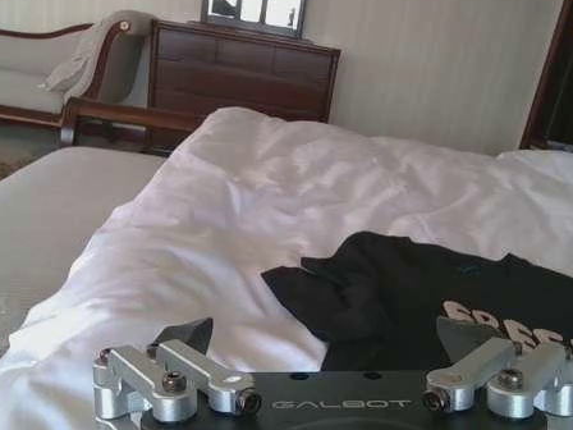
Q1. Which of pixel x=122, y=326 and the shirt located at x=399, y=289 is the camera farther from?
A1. shirt located at x=399, y=289

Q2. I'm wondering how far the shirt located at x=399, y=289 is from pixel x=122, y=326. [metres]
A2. 0.327

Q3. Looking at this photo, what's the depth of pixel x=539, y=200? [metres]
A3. 1.193

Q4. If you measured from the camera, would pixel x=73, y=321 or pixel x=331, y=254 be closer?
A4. pixel x=73, y=321

